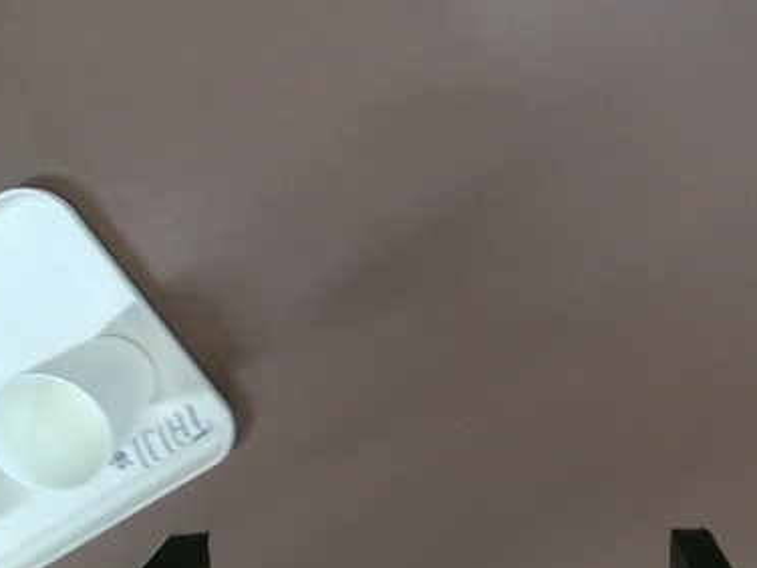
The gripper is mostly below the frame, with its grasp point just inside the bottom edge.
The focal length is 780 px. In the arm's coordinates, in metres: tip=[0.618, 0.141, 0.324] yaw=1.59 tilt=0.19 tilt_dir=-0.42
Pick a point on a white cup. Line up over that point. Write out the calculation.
White cup: pixel (55, 421)
Going straight down, the gripper lands at: (510, 205)
Gap right in the image ≈ -0.265 m
Gap up in the image ≈ -0.113 m
Image right, in the arm's axes = (cos(yaw), sin(yaw)) = (cos(1.59), sin(1.59)) = (-0.019, 1.000)
Image up, in the arm's axes = (-sin(yaw), cos(yaw)) = (-1.000, -0.019)
Move = gap right × image right + gap up × image up = -0.265 × (-0.019, 1.000) + (-0.113) × (-1.000, -0.019) = (0.118, -0.263) m
Target = tip + move = (0.618, 0.141) + (0.118, -0.263) = (0.736, -0.122) m
Length of the move = √(0.118² + (-0.263)²) = 0.288 m
Lined up before moving (within 0.02 m)? 0.288 ≥ 0.02, so no
